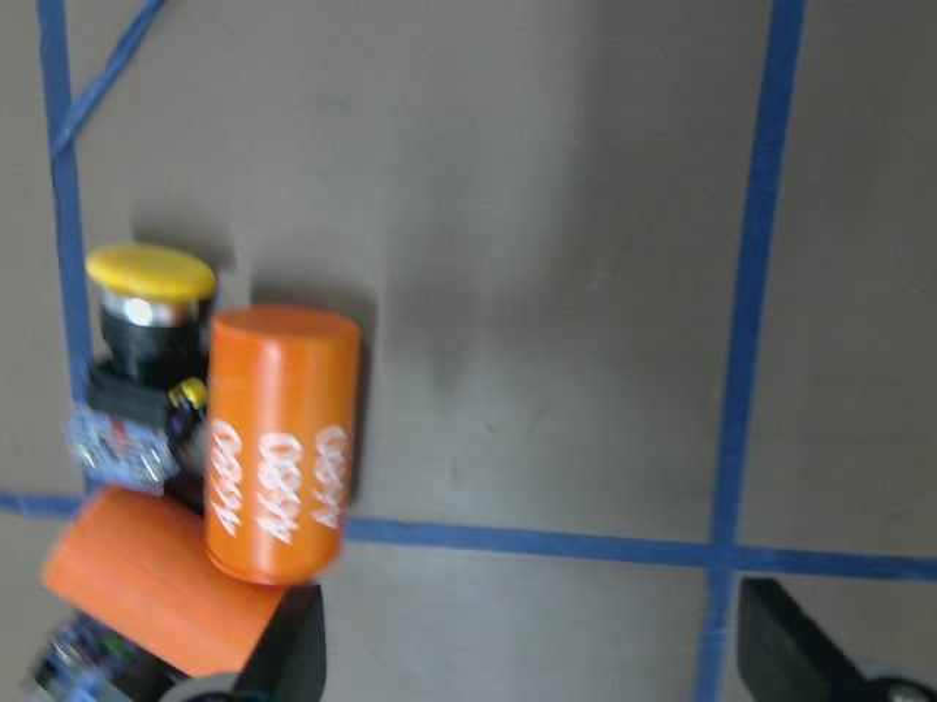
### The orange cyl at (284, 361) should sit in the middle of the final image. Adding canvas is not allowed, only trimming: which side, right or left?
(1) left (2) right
2

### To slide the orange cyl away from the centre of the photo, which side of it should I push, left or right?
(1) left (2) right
2

